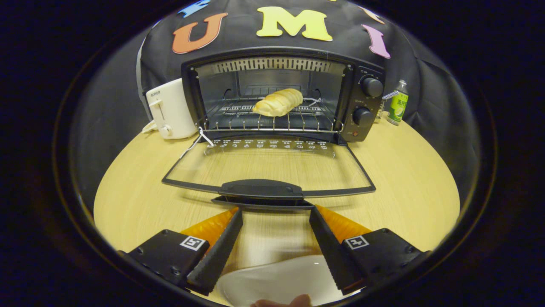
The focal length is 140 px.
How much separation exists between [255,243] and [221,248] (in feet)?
0.182

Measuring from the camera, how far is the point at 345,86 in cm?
17.0

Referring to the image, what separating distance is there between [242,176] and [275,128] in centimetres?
10.8

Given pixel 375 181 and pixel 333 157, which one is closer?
pixel 375 181

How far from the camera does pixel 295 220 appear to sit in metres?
0.137

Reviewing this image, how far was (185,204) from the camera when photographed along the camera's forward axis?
0.479 feet

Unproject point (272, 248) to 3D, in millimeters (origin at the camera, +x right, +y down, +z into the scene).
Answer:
(-4, 111, 109)

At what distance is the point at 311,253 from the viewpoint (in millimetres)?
102

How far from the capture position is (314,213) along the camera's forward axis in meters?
0.123

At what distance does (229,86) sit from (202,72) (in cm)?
15.0

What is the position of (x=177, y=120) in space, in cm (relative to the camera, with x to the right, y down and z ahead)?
(-21.2, -8.4, 22.7)

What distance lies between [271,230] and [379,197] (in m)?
0.157

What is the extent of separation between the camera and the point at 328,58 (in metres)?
0.139

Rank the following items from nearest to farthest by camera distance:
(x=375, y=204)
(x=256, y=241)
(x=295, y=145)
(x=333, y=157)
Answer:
(x=256, y=241) → (x=375, y=204) → (x=333, y=157) → (x=295, y=145)

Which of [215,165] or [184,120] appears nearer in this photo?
[215,165]

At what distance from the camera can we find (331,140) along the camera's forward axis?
0.236m

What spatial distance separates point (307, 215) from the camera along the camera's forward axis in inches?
5.60

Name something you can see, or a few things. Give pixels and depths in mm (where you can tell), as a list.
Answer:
- white cord (209,141)
- green bottle (398,104)
- black toaster oven (366,102): 180 mm
- golden bread roll (277,102): 212 mm
- white pop-up toaster (170,108): 204 mm
- white plate (276,279)
